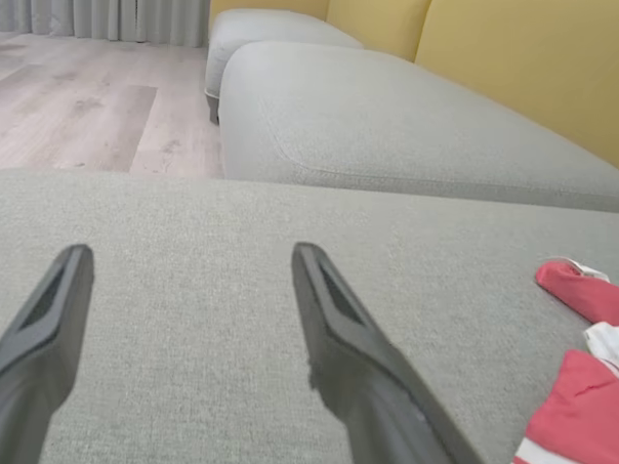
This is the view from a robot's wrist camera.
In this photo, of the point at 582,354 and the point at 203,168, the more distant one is the point at 203,168.
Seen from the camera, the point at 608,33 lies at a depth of 39 in.
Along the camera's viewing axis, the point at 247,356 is 11 in out.
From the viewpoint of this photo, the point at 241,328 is 11 in away.
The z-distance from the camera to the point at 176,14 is 132 in.
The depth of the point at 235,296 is 12 in.
